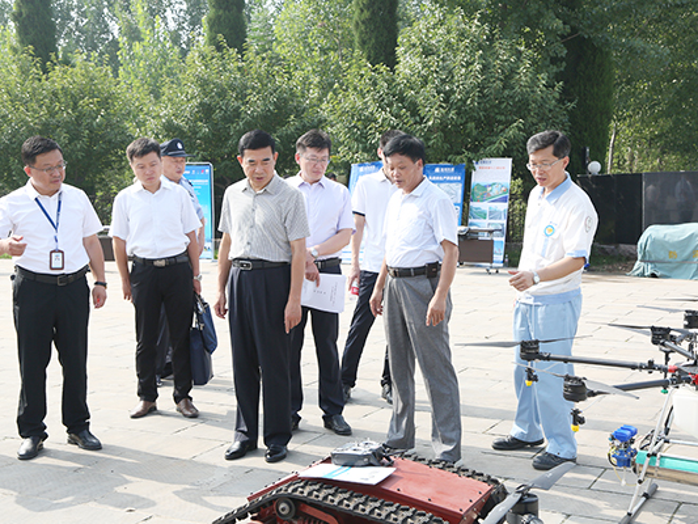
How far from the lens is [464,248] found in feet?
50.4

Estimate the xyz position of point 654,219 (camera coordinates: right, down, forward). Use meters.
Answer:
(6.80, -0.95, 15.93)

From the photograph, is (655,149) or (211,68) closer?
(211,68)

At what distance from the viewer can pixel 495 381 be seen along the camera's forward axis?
6.05m

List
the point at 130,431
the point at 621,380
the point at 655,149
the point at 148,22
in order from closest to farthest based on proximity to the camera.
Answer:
1. the point at 130,431
2. the point at 621,380
3. the point at 655,149
4. the point at 148,22

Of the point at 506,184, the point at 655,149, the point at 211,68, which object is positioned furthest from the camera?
the point at 655,149

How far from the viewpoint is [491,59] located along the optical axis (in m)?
16.3

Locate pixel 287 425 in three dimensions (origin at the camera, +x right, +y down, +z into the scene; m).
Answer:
(-0.36, 0.96, 4.20)

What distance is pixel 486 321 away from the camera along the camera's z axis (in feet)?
29.8

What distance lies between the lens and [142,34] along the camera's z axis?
45.1 m

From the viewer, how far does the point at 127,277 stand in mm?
5117

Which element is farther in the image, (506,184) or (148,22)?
(148,22)

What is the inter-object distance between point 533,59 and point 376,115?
13.7 feet

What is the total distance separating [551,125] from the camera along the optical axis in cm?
1669

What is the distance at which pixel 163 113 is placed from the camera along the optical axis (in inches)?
861

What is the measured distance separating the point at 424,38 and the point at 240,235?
46.9 ft

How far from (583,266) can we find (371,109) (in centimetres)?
1396

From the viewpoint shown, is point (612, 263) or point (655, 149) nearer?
point (612, 263)

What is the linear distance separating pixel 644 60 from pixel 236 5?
627 inches

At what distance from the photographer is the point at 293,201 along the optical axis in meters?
4.17

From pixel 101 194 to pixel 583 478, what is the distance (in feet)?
89.5

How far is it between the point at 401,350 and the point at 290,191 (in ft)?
3.69

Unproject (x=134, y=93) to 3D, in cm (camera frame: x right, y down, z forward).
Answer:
(-906, -710, 3012)
